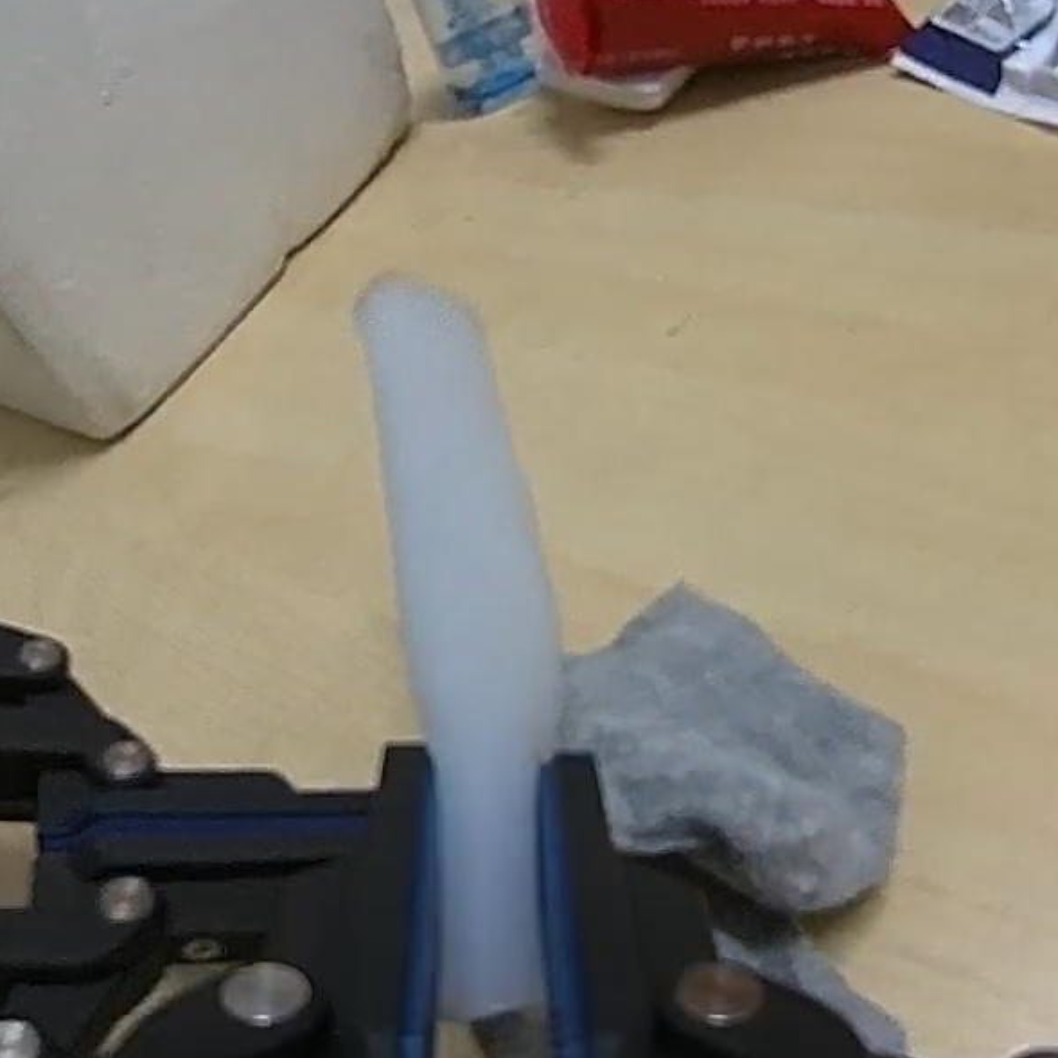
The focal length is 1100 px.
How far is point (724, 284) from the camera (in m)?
0.269
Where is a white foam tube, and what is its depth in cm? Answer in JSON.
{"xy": [466, 570], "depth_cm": 12.7}
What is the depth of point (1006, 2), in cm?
28.3
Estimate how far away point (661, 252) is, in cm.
28.8
